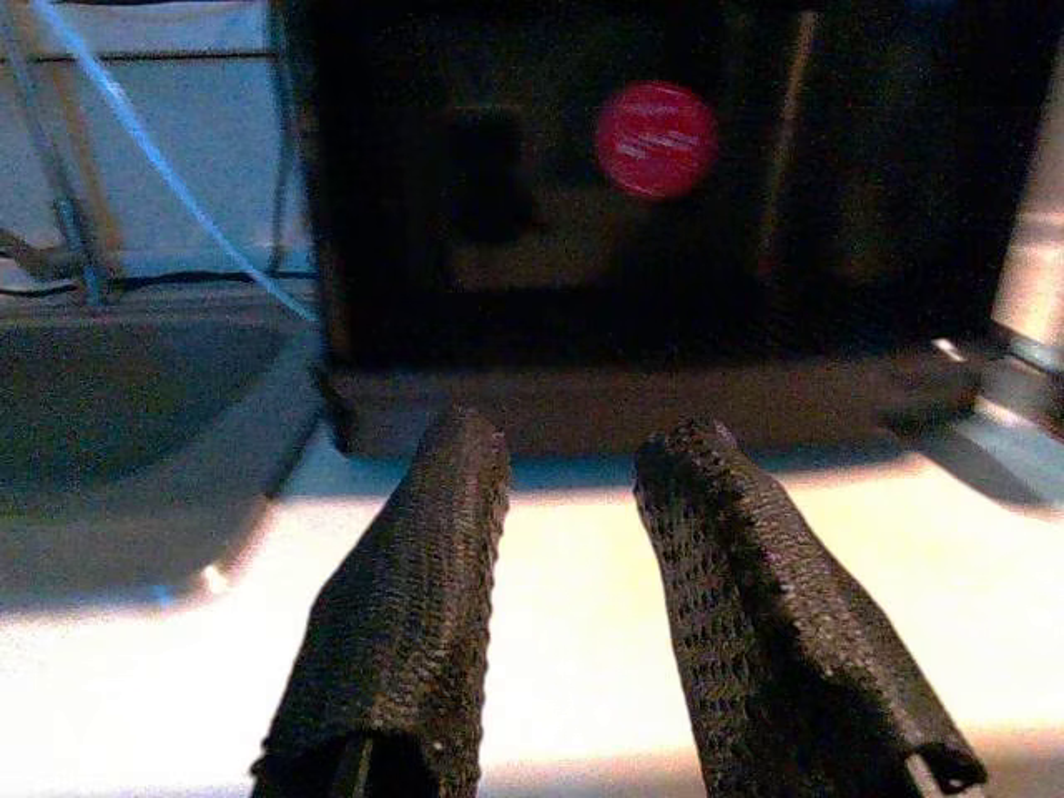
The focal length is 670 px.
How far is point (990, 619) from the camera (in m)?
0.200
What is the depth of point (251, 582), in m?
0.220
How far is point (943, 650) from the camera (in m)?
0.189
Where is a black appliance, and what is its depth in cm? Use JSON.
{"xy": [632, 183], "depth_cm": 30.8}
